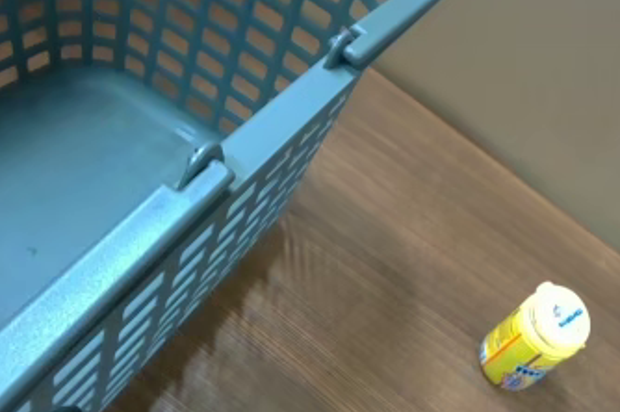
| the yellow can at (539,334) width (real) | 5 centimeters. |
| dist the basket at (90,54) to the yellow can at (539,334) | 44 centimeters. |
